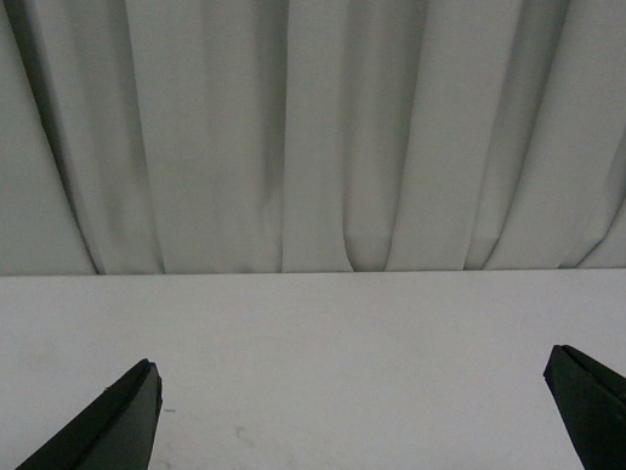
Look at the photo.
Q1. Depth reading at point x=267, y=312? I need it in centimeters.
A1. Approximately 53.3 centimeters.

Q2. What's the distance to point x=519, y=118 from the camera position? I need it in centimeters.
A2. The camera is 49.4 centimeters from point x=519, y=118.

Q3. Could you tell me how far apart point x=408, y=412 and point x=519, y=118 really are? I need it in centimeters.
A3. About 30.7 centimeters.

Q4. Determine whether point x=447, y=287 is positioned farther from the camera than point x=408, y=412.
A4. Yes.

